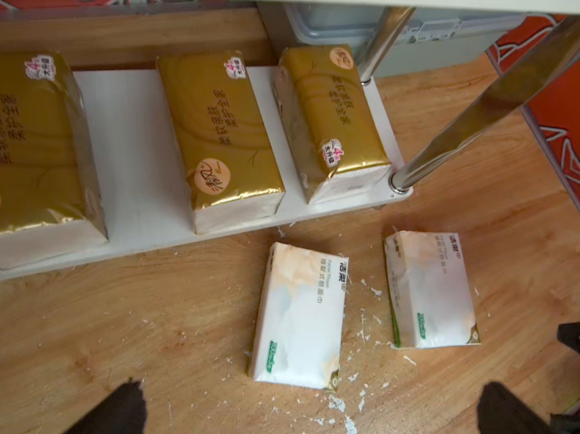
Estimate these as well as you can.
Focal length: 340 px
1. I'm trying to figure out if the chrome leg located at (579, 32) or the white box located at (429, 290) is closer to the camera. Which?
the chrome leg
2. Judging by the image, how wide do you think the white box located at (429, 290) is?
9.6 centimeters
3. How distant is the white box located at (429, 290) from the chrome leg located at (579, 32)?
27.5 centimeters
